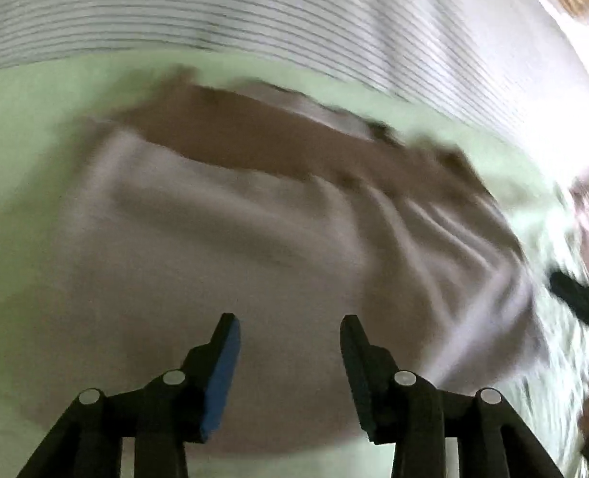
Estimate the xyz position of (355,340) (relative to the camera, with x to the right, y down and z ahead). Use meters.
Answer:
(0.021, 0.034, 0.096)

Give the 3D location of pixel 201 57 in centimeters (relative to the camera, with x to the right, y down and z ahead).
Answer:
(-10.1, -19.9, 26.9)

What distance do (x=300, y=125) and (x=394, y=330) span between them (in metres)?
0.22

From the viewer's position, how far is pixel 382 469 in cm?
17.3

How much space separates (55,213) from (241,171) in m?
0.17

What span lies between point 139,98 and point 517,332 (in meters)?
0.46

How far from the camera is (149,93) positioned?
0.25 meters

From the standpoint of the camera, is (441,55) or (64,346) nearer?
(64,346)

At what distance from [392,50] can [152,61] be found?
276 mm

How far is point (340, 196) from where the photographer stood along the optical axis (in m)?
0.27

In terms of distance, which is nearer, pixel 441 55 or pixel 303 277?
pixel 303 277

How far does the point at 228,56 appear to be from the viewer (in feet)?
0.91

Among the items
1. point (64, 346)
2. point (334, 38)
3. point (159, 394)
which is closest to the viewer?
point (159, 394)

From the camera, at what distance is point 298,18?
26.5 centimetres

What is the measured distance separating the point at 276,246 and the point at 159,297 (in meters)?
0.09

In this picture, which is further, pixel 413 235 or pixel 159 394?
pixel 413 235

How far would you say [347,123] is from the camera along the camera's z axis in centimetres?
34.0

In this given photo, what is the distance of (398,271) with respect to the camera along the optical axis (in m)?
0.24

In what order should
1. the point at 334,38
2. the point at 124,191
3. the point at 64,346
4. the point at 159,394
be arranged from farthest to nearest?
the point at 334,38 → the point at 124,191 → the point at 64,346 → the point at 159,394

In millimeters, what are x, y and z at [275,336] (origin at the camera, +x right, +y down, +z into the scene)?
(-13, 65, 191)

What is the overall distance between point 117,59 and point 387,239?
1.104 feet

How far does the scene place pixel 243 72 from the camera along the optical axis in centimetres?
29.0

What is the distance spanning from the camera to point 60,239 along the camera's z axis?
18.1cm
